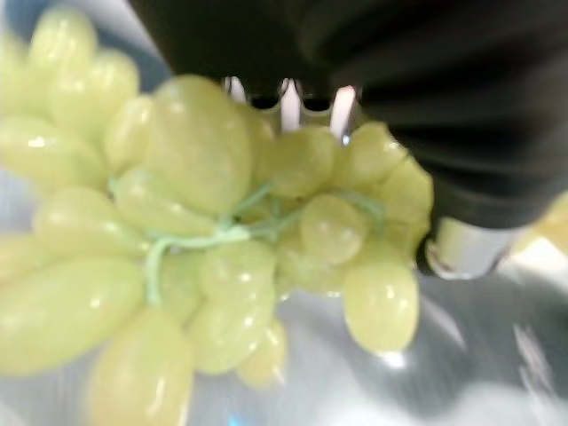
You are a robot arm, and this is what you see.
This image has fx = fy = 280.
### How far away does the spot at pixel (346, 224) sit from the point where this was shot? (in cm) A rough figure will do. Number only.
9

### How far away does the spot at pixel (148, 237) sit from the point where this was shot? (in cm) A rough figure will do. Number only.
8

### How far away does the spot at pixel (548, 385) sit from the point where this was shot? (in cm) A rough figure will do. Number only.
17

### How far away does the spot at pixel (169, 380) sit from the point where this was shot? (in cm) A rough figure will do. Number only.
8

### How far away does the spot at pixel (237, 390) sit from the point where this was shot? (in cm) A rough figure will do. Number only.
14

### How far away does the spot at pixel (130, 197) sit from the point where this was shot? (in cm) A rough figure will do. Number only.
8

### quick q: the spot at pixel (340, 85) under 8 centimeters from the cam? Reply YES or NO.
YES.

